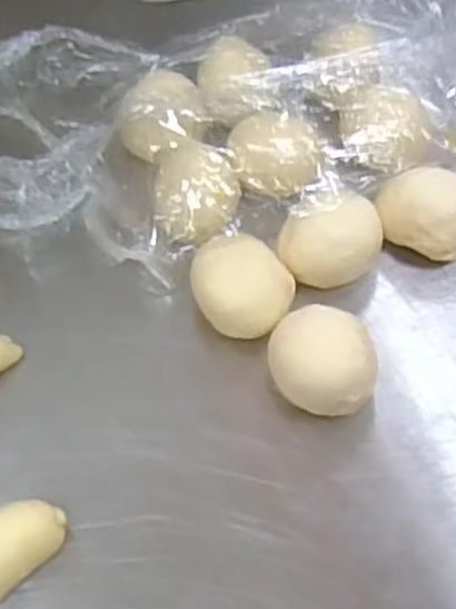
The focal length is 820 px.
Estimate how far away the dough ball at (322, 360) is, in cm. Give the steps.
Edge pixels: (322, 304), (322, 417)
True span ~ 5.9 cm
Apparent span = 417 - 304 = 113 px
Distance from the camera = focal length * true span / apparent span = 820 * 5.9 / 113 = 42.8 cm
